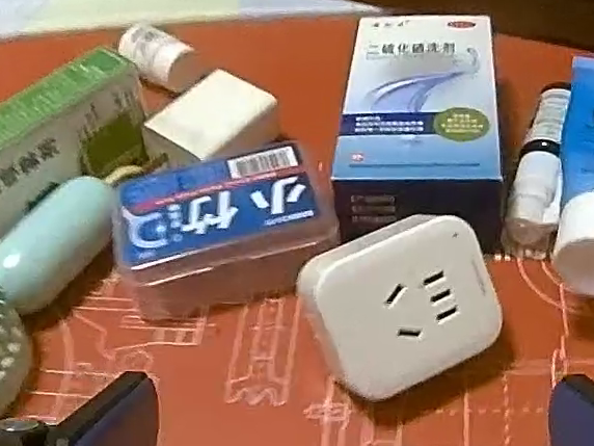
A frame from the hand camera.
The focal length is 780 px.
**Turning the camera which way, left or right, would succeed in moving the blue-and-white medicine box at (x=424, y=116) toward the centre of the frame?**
right

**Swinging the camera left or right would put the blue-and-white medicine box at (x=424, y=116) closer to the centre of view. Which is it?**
right

